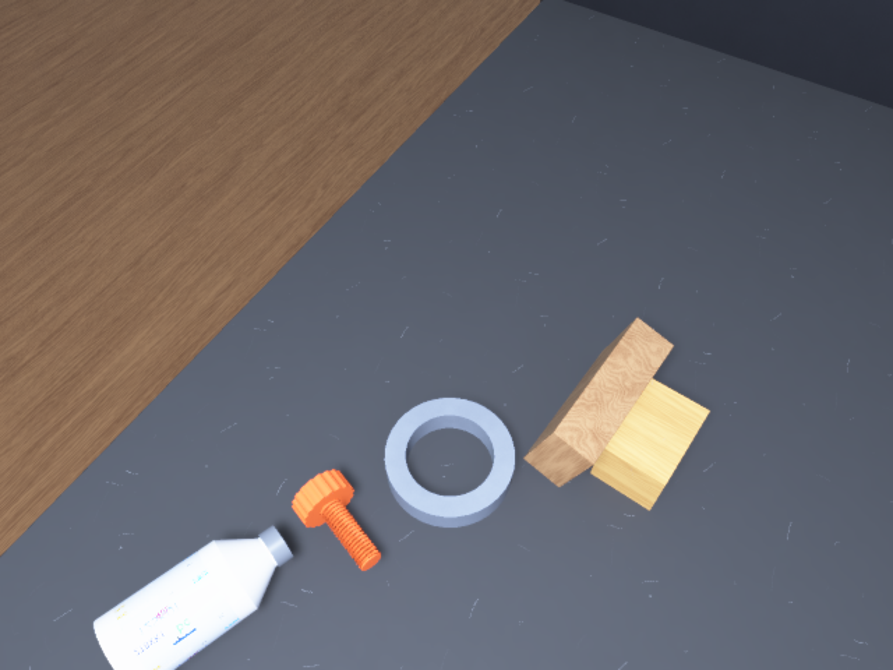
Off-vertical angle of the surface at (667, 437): 90°
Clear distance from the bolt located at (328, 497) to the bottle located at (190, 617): 2.1 centimeters
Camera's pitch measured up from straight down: 35°
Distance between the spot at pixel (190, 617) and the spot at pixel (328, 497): 13.0 centimeters
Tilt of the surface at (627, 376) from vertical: 74°
